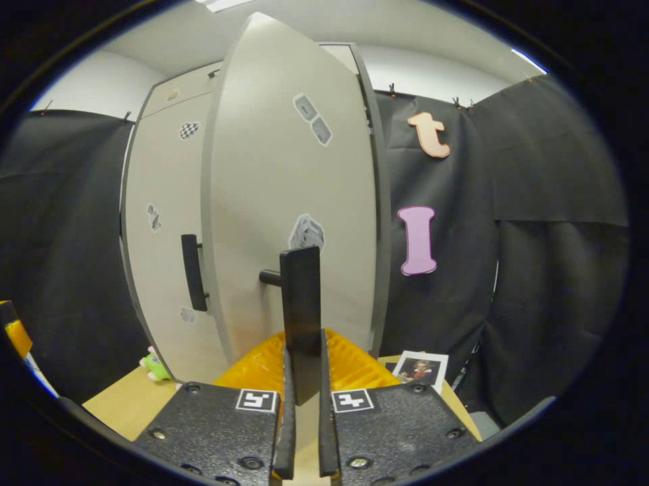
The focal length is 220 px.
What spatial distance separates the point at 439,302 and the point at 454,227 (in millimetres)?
391

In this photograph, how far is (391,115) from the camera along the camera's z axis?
32.96 inches

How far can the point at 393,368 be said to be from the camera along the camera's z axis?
603 millimetres

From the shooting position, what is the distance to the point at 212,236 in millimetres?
121

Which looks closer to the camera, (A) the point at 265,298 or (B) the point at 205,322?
(A) the point at 265,298

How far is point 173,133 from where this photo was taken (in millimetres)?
298

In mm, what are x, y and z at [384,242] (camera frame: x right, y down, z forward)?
(88, -1, 309)

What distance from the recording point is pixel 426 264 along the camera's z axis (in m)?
0.847

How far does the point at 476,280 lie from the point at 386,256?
2.811 ft

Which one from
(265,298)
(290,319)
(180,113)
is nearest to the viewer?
(290,319)

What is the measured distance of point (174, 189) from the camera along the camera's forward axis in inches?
12.27

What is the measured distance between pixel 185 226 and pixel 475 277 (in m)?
1.123

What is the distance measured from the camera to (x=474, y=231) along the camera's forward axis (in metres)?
0.834

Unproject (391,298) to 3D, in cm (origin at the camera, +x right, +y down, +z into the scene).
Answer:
(29.2, 26.4, 87.4)

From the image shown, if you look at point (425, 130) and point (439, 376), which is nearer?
point (439, 376)

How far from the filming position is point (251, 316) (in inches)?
5.42

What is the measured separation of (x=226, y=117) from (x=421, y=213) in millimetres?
860

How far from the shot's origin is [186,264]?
0.295m

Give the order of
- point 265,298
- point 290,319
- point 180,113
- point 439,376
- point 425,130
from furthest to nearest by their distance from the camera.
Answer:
point 425,130, point 439,376, point 180,113, point 265,298, point 290,319

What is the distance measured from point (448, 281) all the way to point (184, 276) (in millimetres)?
991

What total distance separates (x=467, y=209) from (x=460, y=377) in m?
1.287

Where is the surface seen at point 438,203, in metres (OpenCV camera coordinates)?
(0.496, -0.194, 0.838)
